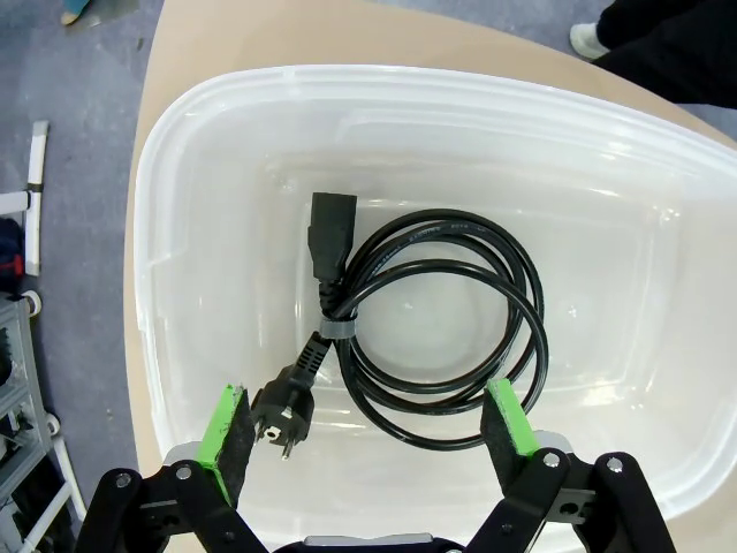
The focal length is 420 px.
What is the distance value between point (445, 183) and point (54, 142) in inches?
52.88

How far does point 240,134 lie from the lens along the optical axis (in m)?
0.15

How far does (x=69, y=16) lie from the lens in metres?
0.88

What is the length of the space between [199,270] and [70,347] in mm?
1363

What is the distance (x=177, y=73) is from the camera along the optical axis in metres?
0.21

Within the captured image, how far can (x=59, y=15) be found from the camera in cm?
89.3

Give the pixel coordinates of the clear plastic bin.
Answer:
[380,86]

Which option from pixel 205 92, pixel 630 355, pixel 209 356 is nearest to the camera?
pixel 205 92

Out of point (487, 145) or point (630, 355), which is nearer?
point (487, 145)

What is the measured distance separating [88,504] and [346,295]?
72.33 inches

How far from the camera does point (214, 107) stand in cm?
12.2

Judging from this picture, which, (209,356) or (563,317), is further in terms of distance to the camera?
(563,317)

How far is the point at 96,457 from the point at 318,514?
61.35 inches

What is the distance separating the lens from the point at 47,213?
105.0 centimetres

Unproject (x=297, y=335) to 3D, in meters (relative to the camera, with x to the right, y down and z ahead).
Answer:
(-0.042, 0.031, 0.248)

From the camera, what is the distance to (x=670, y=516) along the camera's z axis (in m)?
0.18

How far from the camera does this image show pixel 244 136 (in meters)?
0.16

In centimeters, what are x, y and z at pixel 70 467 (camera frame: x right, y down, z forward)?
(-116.1, 71.8, 122.9)
